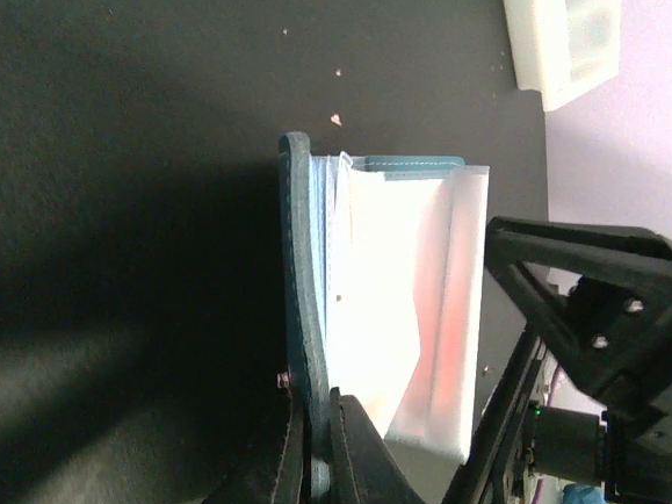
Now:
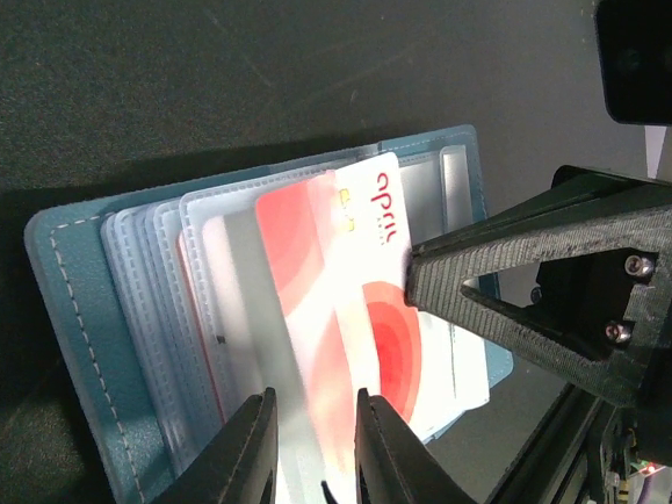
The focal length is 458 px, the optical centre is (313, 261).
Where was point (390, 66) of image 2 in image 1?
hidden
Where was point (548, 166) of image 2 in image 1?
hidden
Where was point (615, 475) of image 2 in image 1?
[515, 498]
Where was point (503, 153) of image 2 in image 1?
hidden
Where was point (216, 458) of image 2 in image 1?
on the gripper
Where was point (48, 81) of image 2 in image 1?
out of view
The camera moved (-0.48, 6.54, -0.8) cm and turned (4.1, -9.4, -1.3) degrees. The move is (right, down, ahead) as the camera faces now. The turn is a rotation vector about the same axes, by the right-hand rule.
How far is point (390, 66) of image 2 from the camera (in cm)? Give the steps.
Same point in image 1: hidden, so can't triangulate
Depth: about 15.9 cm
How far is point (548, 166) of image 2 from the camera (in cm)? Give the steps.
Same point in image 1: hidden, so can't triangulate
Depth: about 27.7 cm
